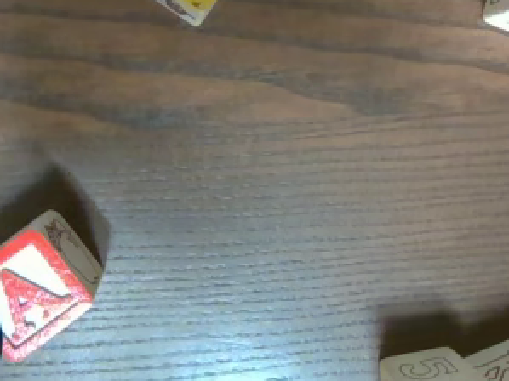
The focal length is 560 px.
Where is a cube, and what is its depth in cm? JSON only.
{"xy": [41, 274], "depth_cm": 16.1}
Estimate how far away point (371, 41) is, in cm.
20.9
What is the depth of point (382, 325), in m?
0.213
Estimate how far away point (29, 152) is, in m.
0.189
